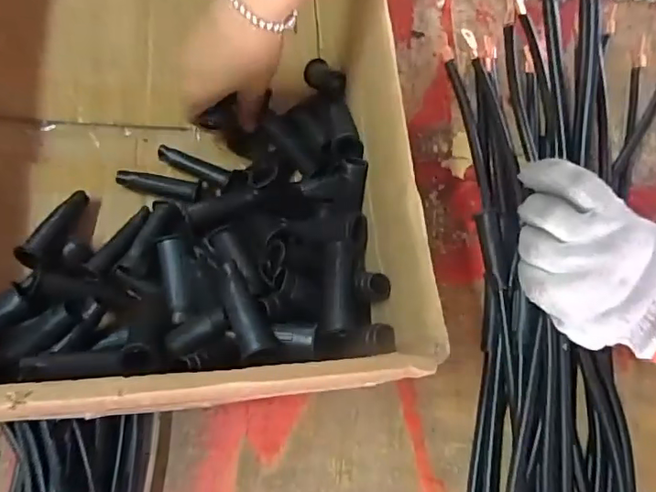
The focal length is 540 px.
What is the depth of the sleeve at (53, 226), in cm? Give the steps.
Edges: (89, 197), (22, 265)
Actual size ≈ 6.6 cm
Size in pixels = √((89 - 22)² + (265 - 197)²) = 95 px
Depth = focal length × actual size / size in pixels = 540 × 6.6 / 95 = 37.5 cm
